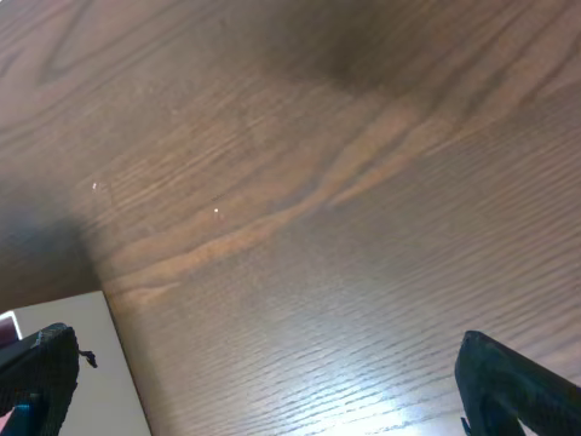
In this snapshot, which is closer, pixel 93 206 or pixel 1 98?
pixel 93 206

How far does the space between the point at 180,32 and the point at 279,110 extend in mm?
117

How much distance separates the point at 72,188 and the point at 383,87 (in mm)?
290

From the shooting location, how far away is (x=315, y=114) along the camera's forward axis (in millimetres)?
303

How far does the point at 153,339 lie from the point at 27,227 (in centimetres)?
17.5

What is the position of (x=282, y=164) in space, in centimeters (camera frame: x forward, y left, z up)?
(30.8, 0.7, 4.2)

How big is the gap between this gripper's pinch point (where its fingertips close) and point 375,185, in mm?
216

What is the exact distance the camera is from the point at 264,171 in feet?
1.022

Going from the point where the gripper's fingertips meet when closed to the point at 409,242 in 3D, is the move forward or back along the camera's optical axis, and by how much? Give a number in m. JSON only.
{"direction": "forward", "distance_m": 0.190}

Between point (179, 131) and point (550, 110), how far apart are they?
0.272 metres

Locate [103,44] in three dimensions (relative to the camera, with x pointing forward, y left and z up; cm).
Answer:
(35.3, 17.5, 16.3)

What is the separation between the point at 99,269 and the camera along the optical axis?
34.6 centimetres

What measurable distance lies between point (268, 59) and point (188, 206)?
0.136 metres

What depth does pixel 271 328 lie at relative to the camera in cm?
30.6

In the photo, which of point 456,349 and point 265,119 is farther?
point 265,119

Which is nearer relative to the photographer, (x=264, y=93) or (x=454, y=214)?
(x=454, y=214)

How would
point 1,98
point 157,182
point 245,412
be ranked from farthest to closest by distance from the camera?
point 1,98 → point 157,182 → point 245,412

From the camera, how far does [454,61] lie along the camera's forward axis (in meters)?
0.280

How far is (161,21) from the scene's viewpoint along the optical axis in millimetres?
338

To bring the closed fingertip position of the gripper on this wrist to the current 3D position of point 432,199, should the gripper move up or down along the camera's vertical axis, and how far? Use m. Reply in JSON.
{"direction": "up", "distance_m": 0.048}

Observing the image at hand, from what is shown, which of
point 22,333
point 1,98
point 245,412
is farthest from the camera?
point 1,98

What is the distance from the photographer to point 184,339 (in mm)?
324

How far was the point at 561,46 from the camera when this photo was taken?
265 mm

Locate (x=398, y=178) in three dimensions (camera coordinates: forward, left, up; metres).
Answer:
(0.287, -0.077, 0.028)

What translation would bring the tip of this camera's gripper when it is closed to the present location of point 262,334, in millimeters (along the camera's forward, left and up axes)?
(214, 16, -57)

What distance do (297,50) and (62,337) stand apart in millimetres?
278

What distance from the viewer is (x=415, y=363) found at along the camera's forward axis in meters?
0.281
